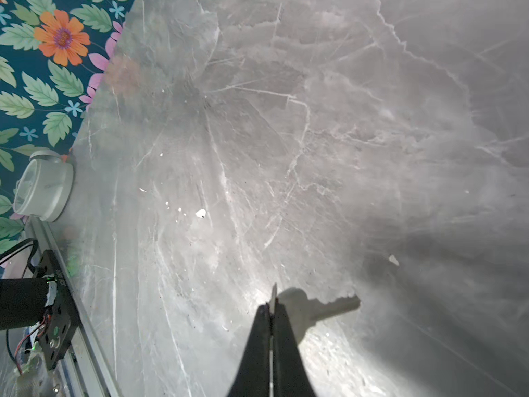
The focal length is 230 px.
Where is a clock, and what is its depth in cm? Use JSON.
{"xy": [45, 184], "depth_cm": 42.2}
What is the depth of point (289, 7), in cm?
24.1
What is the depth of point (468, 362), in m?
0.111
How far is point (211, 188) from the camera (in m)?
0.237
